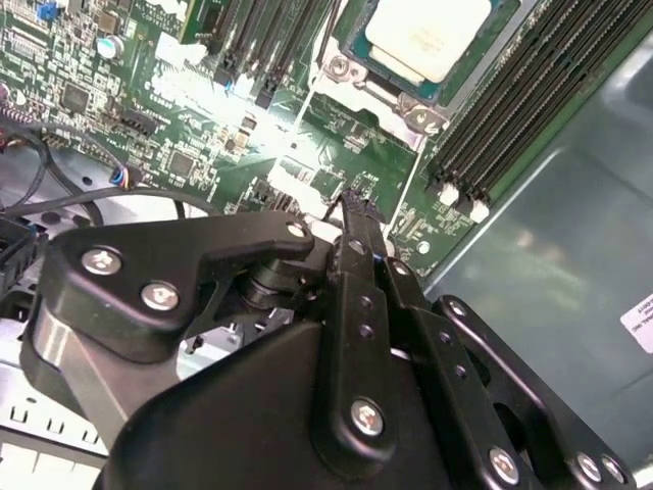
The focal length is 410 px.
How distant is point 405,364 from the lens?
0.296 ft

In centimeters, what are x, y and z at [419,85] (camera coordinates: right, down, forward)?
(4.4, -7.4, 18.8)

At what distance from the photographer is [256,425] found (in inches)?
2.35

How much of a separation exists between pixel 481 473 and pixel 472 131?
17.8 centimetres

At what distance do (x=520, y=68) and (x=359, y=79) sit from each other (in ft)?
0.248

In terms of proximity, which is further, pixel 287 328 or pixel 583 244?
pixel 583 244

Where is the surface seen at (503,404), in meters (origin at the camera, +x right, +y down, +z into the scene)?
(0.044, 0.040, 0.099)

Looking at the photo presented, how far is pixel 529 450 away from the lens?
89mm

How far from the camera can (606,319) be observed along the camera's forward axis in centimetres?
14.4

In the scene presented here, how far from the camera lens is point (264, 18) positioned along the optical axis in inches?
6.99

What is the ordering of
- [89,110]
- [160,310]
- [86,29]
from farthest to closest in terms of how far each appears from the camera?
[89,110]
[86,29]
[160,310]

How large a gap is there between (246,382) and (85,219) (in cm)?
24.2

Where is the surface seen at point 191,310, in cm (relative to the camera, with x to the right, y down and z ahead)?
(-2.4, 1.2, 7.1)

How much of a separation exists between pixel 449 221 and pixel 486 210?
2.7 centimetres

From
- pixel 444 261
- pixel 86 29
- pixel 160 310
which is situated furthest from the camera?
pixel 444 261

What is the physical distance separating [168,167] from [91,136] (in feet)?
0.138

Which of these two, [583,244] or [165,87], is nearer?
[583,244]

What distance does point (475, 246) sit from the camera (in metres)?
0.233

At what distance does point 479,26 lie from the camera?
0.173 meters

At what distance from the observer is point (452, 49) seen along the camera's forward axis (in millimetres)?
177

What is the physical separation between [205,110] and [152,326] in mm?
163

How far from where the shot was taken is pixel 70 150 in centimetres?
22.8

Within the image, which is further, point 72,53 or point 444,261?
point 444,261
